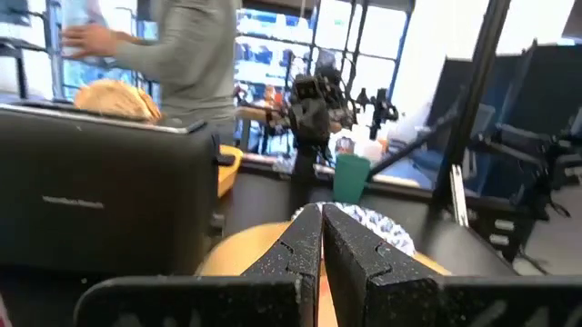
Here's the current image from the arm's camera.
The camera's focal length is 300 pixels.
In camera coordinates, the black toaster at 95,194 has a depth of 29.0 cm.
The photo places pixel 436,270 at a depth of 45.2 cm.
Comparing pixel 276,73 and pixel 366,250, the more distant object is pixel 276,73.
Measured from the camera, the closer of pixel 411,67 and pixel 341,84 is pixel 341,84.
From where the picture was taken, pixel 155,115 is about 35.5 cm away.
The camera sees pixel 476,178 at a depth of 344.2 cm.
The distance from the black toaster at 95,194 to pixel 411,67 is 403.9 cm.
